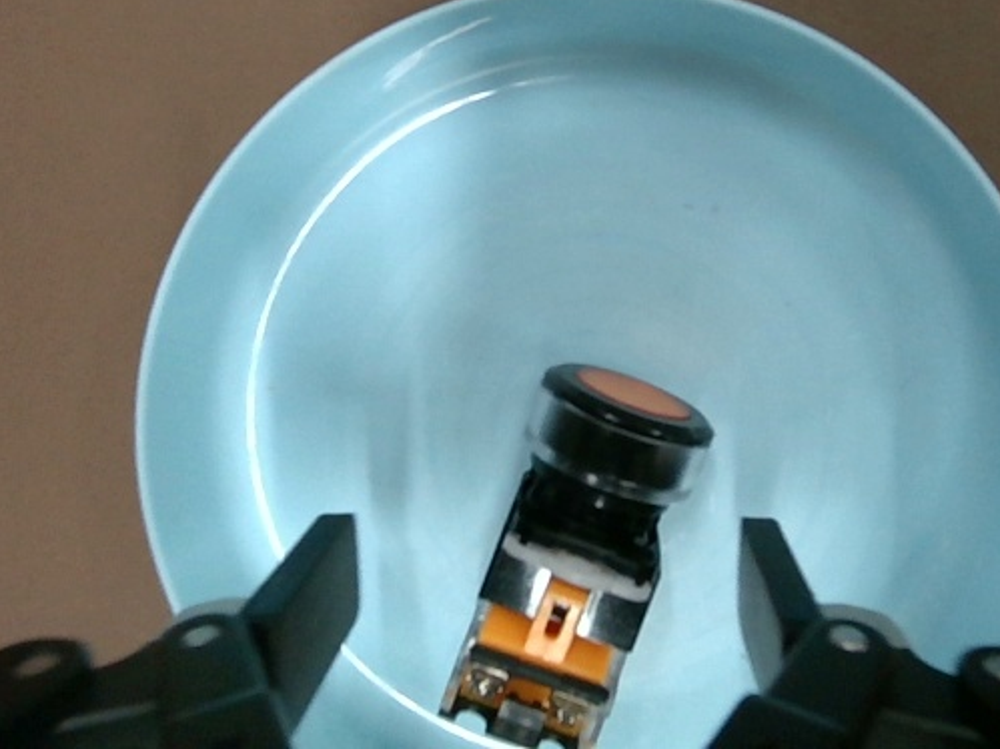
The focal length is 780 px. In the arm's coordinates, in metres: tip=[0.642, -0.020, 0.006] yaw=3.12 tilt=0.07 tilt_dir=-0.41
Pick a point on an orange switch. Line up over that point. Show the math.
Orange switch: pixel (586, 557)
Spot straight below the gripper: (546, 570)
Offset right in the image ~ 0.011 m
Offset up in the image ~ 0.014 m
Image right, in the arm's axes = (cos(yaw), sin(yaw)) = (cos(3.12), sin(3.12)) = (-1.000, 0.022)
Image up, in the arm's axes = (-sin(yaw), cos(yaw)) = (-0.022, -1.000)
Move = offset right * image right + offset up * image up = 0.011 * (-1.000, 0.022) + 0.014 * (-0.022, -1.000) = (-0.011, -0.014) m
Target = tip + move = (0.642, -0.020) + (-0.011, -0.014) = (0.631, -0.034) m
Distance to move = sqrt((-0.011)**2 + (-0.014)**2) = 0.018 m
Lined up before moving (within 0.02 m)? 0.018 < 0.02, so yes
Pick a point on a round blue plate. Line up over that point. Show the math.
Round blue plate: pixel (610, 189)
Spot straight below the gripper: (546, 570)
Offset right in the image ~ 0.015 m
Offset up in the image ~ 0.080 m
Image right, in the arm's axes = (cos(yaw), sin(yaw)) = (cos(3.12), sin(3.12)) = (-1.000, 0.022)
Image up, in the arm's axes = (-sin(yaw), cos(yaw)) = (-0.022, -1.000)
Move = offset right * image right + offset up * image up = 0.015 * (-1.000, 0.022) + 0.080 * (-0.022, -1.000) = (-0.017, -0.080) m
Target = tip + move = (0.642, -0.020) + (-0.017, -0.080) = (0.625, -0.100) m
Distance to move = sqrt((-0.017)**2 + (-0.080)**2) = 0.082 m
Lined up before moving (within 0.02 m)? 0.082 >= 0.02, so no
